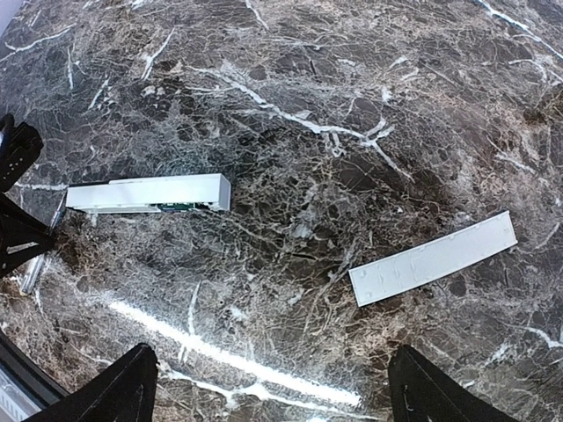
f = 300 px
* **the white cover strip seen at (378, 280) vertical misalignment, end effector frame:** down by 4.9 cm
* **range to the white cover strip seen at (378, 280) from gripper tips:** 14.0 cm
